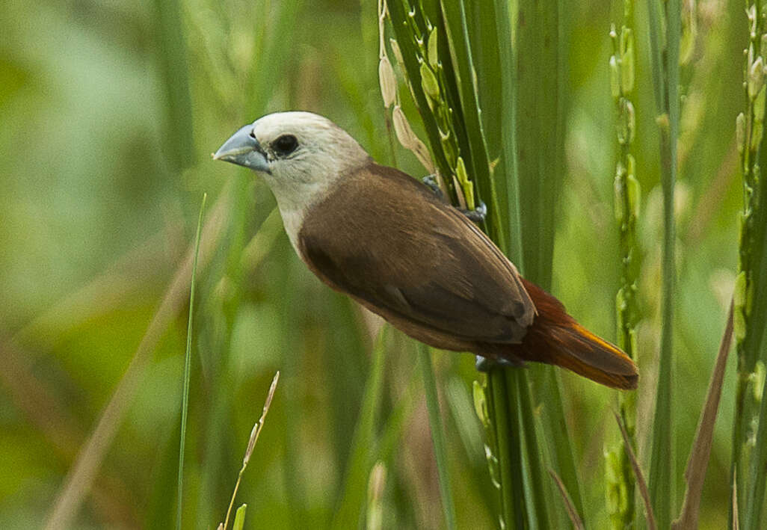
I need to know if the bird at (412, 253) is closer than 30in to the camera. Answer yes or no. yes
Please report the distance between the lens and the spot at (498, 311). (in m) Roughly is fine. The camera is 0.31m from the spot at (498, 311).
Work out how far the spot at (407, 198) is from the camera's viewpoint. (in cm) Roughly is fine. The camera is 32cm from the spot at (407, 198).
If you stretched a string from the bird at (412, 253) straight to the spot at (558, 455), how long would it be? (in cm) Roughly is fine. Around 6cm.
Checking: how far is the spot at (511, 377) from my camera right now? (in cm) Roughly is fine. The spot at (511, 377) sits about 32cm away.
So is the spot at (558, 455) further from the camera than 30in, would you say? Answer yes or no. no
